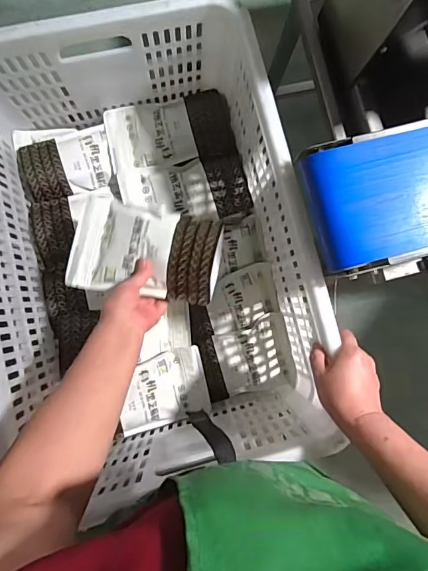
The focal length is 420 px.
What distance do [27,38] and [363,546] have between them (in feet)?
2.066

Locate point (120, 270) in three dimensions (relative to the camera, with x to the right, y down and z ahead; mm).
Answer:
(-133, -23, 600)

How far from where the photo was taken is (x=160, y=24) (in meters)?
0.539

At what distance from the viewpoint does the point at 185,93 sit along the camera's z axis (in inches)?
28.58

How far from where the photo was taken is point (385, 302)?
130.0cm

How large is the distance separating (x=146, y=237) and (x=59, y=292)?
0.211 m

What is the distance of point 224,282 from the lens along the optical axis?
0.746 metres

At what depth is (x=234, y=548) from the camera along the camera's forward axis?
0.766 ft

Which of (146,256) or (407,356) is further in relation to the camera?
(407,356)

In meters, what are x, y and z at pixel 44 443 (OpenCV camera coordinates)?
(-0.157, 0.145, 0.407)

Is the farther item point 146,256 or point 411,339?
point 411,339

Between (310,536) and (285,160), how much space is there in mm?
405

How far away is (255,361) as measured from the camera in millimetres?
743

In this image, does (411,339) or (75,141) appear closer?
(75,141)

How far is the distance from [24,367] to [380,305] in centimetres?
106.2

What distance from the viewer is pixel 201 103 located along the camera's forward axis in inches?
28.18

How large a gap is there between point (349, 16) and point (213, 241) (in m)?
0.344

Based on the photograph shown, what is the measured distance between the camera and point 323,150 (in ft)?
1.546

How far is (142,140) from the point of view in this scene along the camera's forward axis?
28.49 inches

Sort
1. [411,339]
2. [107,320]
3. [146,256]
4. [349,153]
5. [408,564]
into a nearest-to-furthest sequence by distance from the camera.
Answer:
[408,564]
[349,153]
[107,320]
[146,256]
[411,339]

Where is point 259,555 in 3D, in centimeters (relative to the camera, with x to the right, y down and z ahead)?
(2.5, 14.3, 23.5)

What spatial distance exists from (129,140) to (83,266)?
0.840 ft

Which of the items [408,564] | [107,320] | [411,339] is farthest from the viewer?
[411,339]
